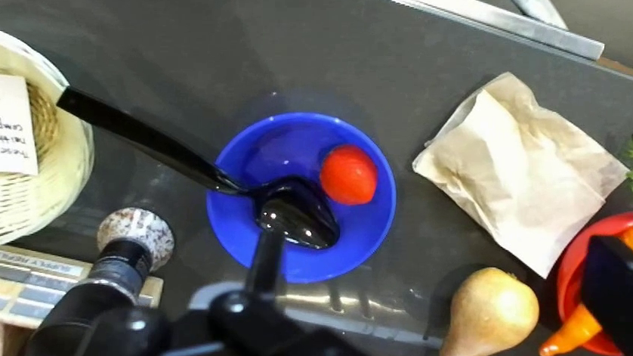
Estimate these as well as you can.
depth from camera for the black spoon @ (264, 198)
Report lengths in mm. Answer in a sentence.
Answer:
The black spoon @ (264, 198) lies at roughly 430 millimeters from the camera.
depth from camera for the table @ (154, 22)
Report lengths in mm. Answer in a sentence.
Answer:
The table @ (154, 22) lies at roughly 401 millimeters from the camera.
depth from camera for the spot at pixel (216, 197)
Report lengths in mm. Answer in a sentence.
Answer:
The spot at pixel (216, 197) lies at roughly 416 millimeters from the camera.
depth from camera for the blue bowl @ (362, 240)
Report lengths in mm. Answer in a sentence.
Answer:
The blue bowl @ (362, 240) lies at roughly 437 millimeters from the camera.
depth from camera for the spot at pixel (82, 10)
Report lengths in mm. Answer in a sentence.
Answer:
The spot at pixel (82, 10) lies at roughly 396 millimeters from the camera.
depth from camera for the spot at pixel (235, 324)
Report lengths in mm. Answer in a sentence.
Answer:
The spot at pixel (235, 324) lies at roughly 107 millimeters from the camera.
